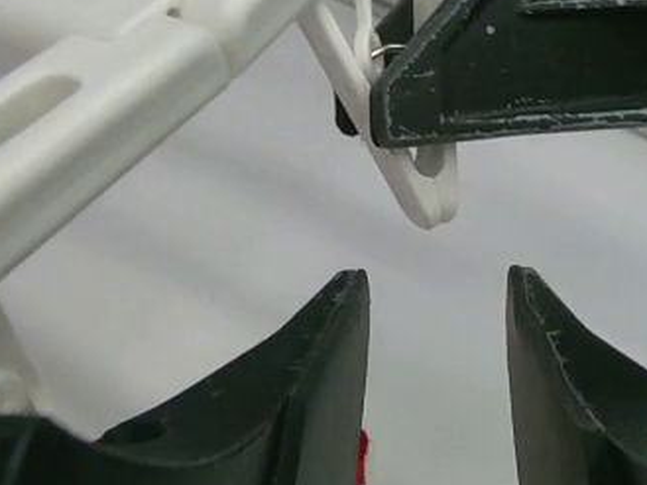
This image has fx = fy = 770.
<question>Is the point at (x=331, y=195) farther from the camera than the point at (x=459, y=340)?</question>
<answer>yes</answer>
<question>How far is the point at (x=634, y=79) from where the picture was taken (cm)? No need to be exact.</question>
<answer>15 cm</answer>
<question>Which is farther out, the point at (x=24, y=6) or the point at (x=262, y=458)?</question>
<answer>the point at (x=24, y=6)</answer>
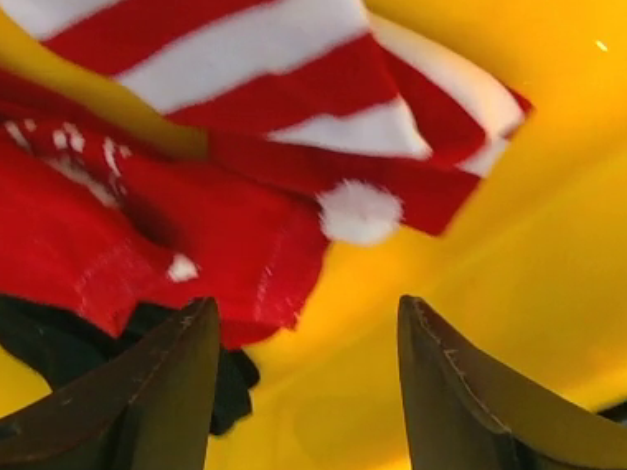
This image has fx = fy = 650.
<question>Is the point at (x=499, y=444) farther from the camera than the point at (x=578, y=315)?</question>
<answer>no</answer>
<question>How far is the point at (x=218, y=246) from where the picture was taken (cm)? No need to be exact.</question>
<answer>19 cm</answer>
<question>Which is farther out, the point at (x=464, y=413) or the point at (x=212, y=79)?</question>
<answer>the point at (x=212, y=79)</answer>
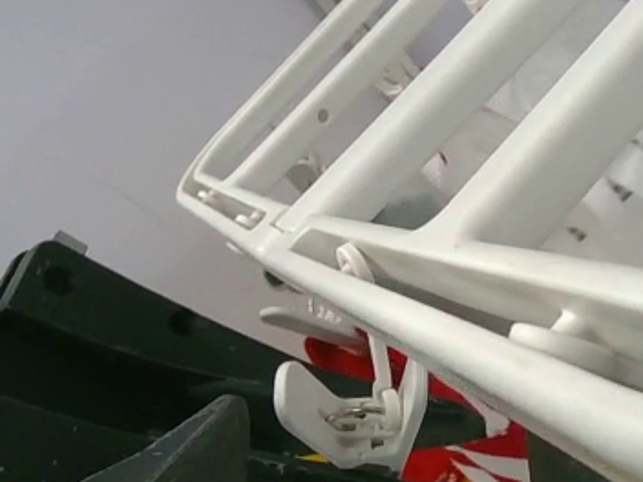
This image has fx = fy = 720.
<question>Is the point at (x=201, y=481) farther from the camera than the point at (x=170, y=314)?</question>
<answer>no</answer>
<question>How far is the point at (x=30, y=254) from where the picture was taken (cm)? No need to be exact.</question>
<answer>19 cm</answer>
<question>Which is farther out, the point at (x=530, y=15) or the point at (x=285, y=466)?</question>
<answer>the point at (x=530, y=15)</answer>
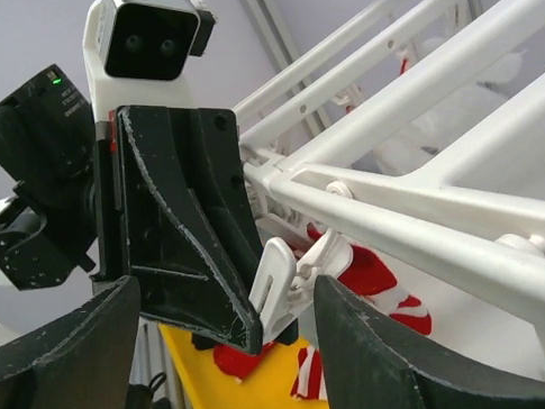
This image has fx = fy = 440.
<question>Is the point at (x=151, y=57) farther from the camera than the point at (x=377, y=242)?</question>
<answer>yes</answer>
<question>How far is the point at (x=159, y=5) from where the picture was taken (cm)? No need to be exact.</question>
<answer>20 cm</answer>
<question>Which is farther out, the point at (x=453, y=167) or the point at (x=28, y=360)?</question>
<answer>the point at (x=453, y=167)</answer>
